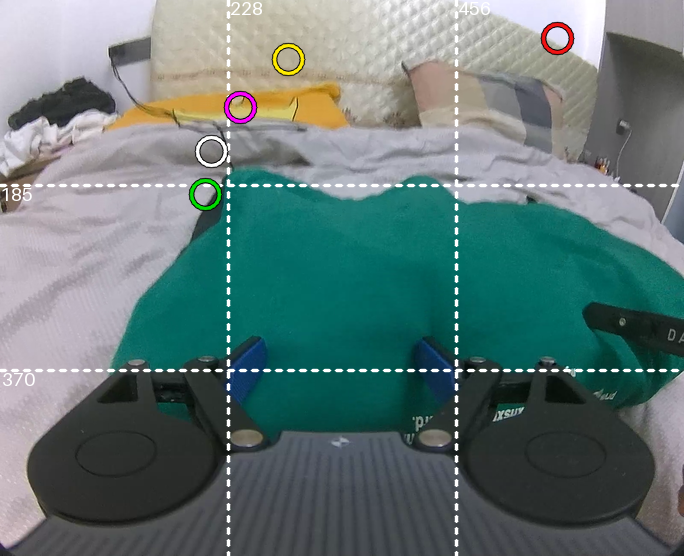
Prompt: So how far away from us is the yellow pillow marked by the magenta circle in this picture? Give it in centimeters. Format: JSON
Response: {"result_cm": 73.5}

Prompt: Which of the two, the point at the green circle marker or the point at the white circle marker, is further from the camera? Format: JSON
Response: {"result": "point at the white circle marker"}

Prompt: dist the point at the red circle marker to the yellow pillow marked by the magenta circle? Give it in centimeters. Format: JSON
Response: {"result_cm": 144.2}

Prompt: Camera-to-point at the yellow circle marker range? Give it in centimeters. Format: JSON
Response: {"result_cm": 85.6}

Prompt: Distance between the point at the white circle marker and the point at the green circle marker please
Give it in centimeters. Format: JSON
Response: {"result_cm": 13.7}

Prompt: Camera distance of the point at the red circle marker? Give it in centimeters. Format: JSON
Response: {"result_cm": 94.1}

